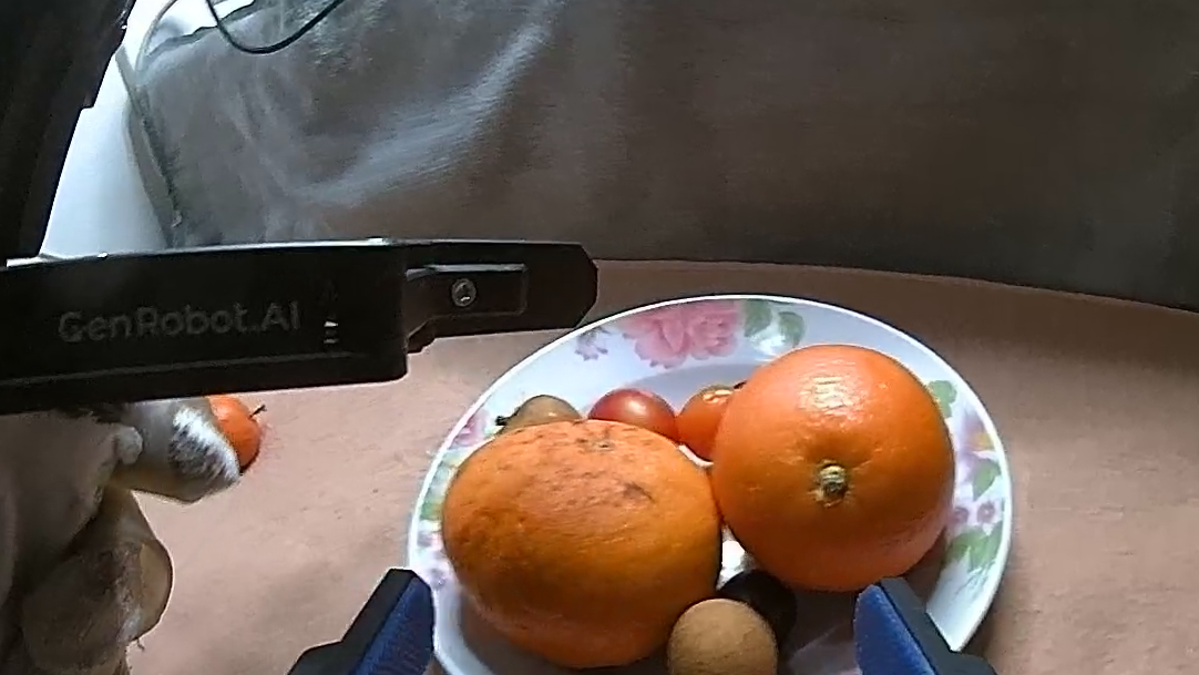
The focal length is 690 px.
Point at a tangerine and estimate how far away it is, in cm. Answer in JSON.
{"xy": [833, 453], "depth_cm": 14.1}
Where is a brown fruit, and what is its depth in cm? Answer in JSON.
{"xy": [723, 648], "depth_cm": 14.3}
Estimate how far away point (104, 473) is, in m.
0.100
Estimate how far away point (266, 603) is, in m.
0.223
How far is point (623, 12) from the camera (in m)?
0.230
